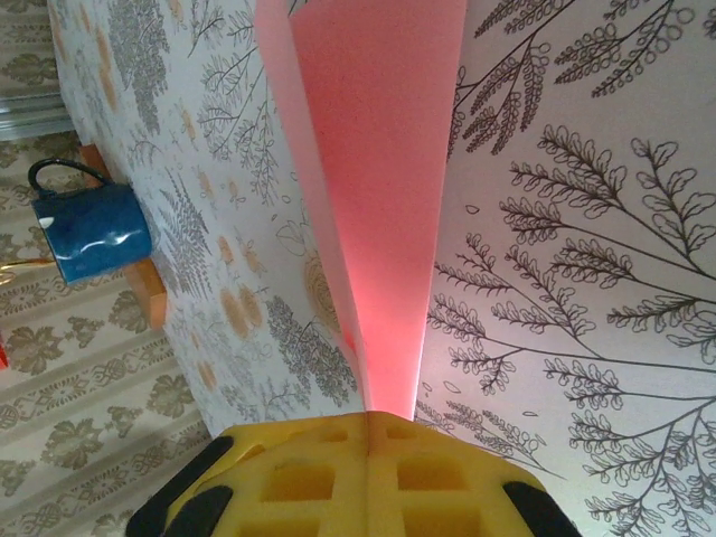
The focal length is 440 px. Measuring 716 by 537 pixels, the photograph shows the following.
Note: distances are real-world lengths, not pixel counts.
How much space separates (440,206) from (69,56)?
1.700 ft

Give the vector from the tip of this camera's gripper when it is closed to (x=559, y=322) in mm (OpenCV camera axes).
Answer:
(47, -22, 12)

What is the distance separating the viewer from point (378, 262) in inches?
5.63

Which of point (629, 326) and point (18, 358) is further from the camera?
point (18, 358)

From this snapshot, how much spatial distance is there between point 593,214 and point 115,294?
709 mm

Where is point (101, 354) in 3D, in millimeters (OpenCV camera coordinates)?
(-381, 126, 634)

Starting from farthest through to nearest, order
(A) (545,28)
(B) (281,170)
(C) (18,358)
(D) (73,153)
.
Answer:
(D) (73,153), (C) (18,358), (B) (281,170), (A) (545,28)

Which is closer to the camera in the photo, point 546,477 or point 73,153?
point 546,477

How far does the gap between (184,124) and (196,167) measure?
0.025 meters

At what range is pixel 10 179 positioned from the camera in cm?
62.1

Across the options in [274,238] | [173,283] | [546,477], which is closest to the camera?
[546,477]

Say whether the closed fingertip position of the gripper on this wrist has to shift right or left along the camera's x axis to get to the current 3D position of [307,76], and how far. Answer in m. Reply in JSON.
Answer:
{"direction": "left", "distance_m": 0.019}

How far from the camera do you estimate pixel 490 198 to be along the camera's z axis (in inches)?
4.27

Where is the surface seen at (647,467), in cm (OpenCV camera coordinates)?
(6.6, 4.6, 10.0)

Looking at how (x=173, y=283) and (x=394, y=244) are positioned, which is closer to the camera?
(x=394, y=244)

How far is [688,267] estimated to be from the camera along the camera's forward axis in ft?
0.261

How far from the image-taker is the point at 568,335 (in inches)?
4.12

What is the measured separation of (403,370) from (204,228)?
0.658 feet

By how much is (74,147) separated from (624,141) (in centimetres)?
78.3

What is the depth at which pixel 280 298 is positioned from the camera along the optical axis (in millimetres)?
237

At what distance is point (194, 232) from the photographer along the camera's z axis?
32.2 centimetres

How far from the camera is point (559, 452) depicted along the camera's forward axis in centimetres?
12.0

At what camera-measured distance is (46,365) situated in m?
0.600

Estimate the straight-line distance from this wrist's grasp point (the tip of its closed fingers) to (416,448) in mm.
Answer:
22

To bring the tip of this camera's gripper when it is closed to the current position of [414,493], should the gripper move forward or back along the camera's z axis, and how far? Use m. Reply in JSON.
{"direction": "back", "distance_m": 0.033}

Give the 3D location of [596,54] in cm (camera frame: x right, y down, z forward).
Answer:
(4.3, -3.9, 7.9)
